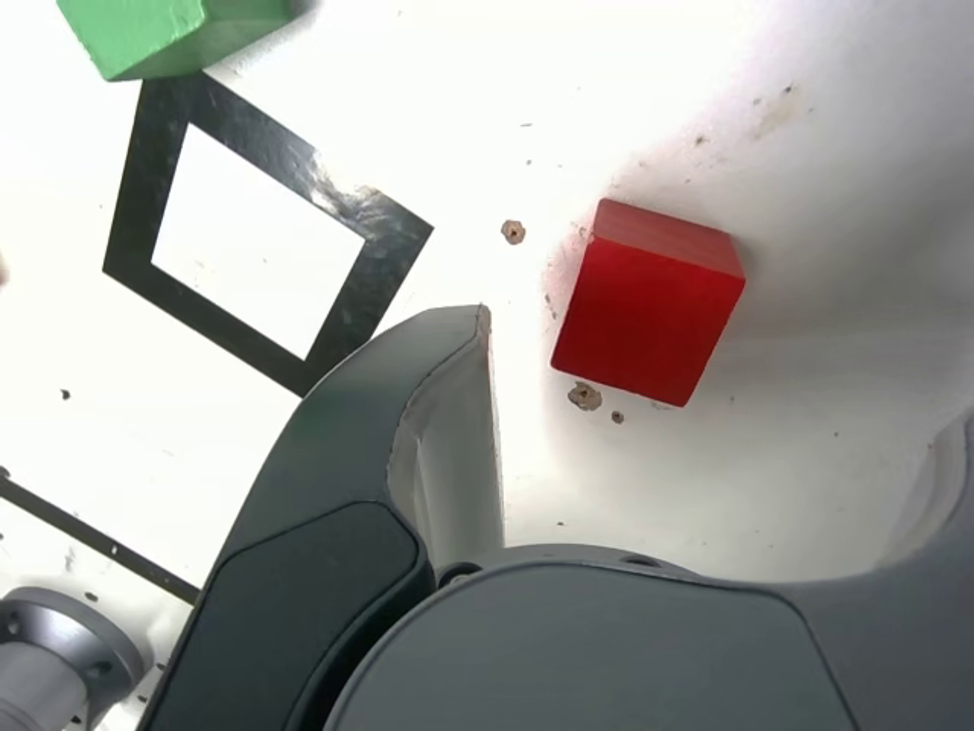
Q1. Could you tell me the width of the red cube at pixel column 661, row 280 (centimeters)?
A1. My estimate is 3.9 cm.

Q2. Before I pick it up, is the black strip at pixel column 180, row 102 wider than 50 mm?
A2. Yes.

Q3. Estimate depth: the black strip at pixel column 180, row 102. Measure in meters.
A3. The camera is 0.196 m from the black strip at pixel column 180, row 102.

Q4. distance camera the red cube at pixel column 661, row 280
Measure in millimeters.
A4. It's roughly 149 mm from the lens.

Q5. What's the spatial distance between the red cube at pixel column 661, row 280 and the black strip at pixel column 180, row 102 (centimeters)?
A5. Close to 16.7 cm.

